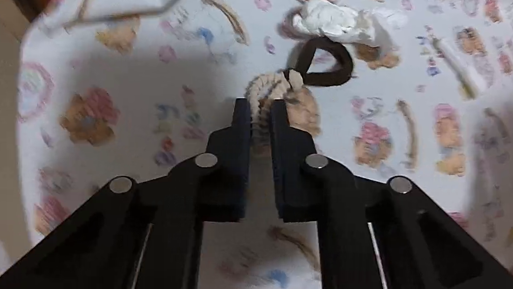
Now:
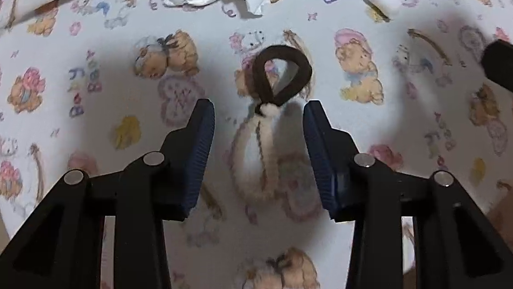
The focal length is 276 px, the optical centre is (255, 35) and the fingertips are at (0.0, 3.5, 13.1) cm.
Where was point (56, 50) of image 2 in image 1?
[138, 75]
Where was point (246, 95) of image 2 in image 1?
[364, 162]
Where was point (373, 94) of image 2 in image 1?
[458, 167]
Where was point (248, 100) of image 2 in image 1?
[365, 168]
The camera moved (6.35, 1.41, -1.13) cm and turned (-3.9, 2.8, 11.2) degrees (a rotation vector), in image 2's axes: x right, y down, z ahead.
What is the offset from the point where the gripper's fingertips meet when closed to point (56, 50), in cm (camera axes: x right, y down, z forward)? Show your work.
Same point in image 1: (138, 75)
Lens distortion: too large to triangulate
Depth ≈ 14.1 cm
Right of the camera ≈ -12.6 cm
Down from the camera ≈ 1.0 cm
Offset = (right, down, depth) - fingertips = (-12.6, 1.0, 14.1) - (0.0, 3.5, 13.1) = (-12.6, -2.5, 1.0) cm
Would the fingertips close on that exact spot? no
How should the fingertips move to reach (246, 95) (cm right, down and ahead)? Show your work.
Same point in image 1: (364, 162)
Lens distortion: too large to triangulate
Depth ≈ 13.9 cm
Right of the camera = (x - centre x) · depth / focal length = (246 - 255) · 13.9 / 276 = -0.5 cm
Down from the camera = (y - centre y) · depth / focal length = (95 - 35) · 13.9 / 276 = 3.0 cm
Offset = (right, down, depth) - fingertips = (-0.5, 3.0, 13.9) - (0.0, 3.5, 13.1) = (-0.5, -0.5, 0.8) cm
Would the fingertips close on that exact spot? maybe
